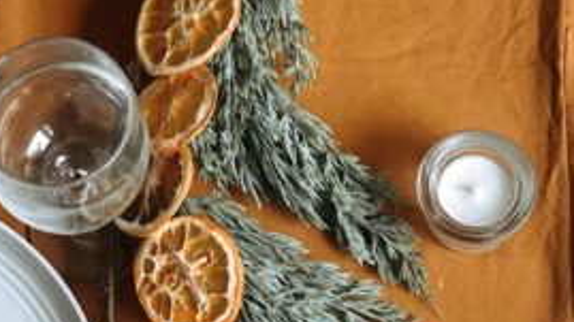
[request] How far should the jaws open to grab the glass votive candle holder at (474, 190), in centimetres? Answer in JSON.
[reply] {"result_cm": 5.9}
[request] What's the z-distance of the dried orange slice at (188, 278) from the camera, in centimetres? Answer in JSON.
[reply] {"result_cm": 115.2}
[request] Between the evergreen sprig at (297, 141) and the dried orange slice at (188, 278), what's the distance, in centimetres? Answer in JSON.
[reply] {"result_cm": 9.4}
